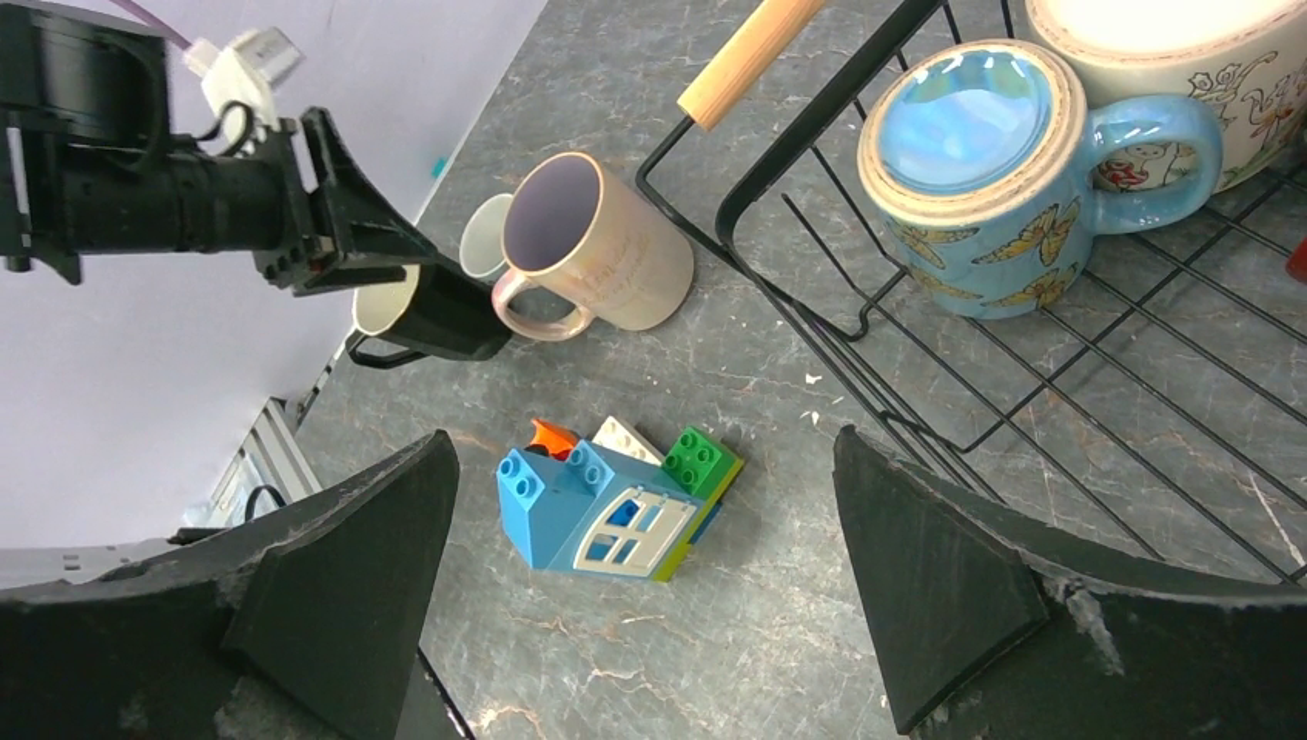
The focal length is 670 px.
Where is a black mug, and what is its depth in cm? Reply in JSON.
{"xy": [429, 312], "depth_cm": 51.2}
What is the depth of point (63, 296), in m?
0.62
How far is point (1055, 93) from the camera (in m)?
0.24
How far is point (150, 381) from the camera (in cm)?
70.8
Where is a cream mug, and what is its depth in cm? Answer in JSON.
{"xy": [597, 250], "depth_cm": 40.8}
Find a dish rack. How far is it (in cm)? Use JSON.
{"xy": [1104, 409], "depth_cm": 32.0}
